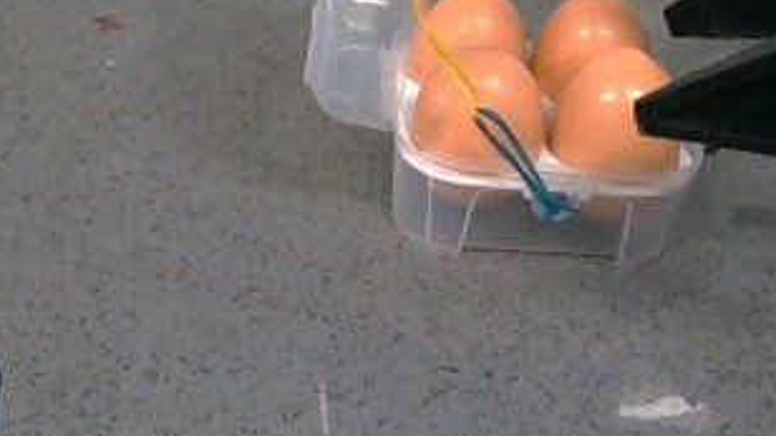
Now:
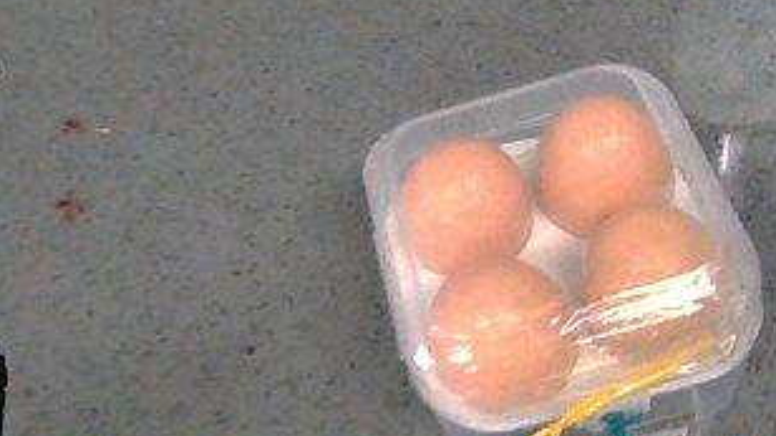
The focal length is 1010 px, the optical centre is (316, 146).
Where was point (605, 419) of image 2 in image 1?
[549, 195]
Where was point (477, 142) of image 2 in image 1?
out of view
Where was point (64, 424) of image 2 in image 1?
[50, 142]
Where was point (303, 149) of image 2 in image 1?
hidden
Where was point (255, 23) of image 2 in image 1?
out of view
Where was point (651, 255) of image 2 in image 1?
[623, 72]
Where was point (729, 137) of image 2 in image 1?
hidden
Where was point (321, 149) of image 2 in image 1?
hidden
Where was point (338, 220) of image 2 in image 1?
hidden
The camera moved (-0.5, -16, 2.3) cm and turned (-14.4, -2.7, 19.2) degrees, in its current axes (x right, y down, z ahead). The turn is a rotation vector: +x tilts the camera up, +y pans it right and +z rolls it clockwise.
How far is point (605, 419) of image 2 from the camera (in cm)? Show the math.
Match in image 1: (549, 195)
Lens distortion: small
With the camera's turn undone = (549, 195) rotated by (14.4, 2.7, -19.2) degrees = (567, -150)
Shift in y = -150 - 419 = -569 px
Pixels from centre = -150 - 146 = -296 px
Depth = (focal length * move down - pixels from centre * move ahead) / shift = (1010 * (-16) - (-296) * 2.3) / (-569) = (-16160 - (-680.8)) / (-569) = -15479.2 / (-569) = 27.2 cm
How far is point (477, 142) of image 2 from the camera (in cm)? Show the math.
Match in image 1: out of view, so can't triangulate
Estimated depth ≈ 30.6 cm
